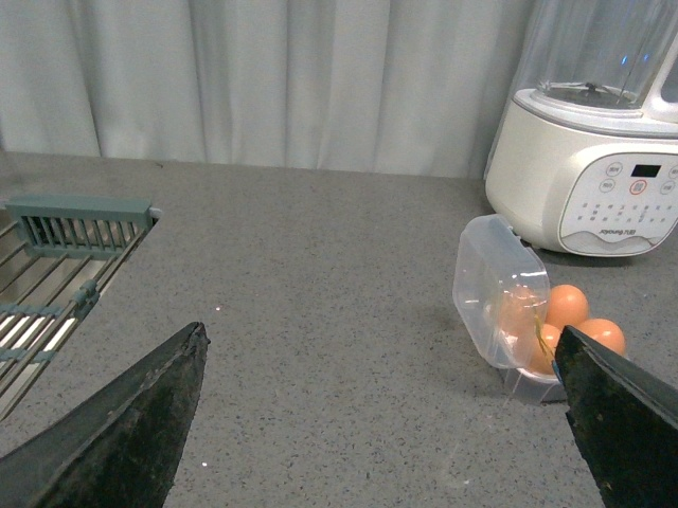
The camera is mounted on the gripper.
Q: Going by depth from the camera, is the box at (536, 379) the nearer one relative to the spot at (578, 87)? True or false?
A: true
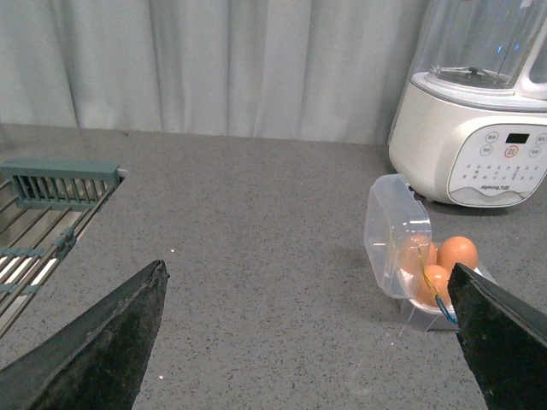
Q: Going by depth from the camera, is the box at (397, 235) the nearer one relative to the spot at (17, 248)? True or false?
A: true
